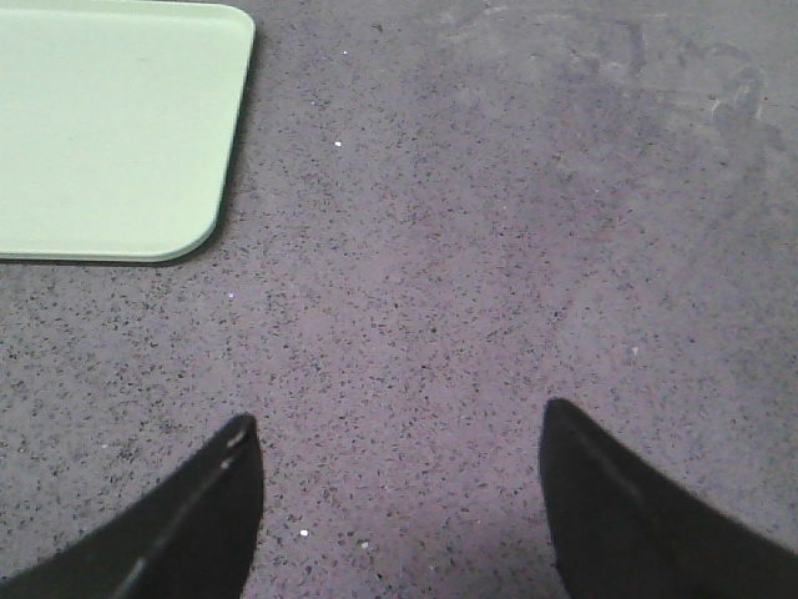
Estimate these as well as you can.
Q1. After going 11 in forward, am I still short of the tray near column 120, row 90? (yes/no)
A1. Yes.

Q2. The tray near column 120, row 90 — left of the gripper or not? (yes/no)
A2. Yes.

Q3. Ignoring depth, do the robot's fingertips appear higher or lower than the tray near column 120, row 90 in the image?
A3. Lower.

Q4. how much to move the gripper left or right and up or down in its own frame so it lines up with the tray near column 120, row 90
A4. Left: 8.1 in, up: 1.8 in.

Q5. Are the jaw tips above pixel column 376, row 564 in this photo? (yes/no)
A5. Yes.

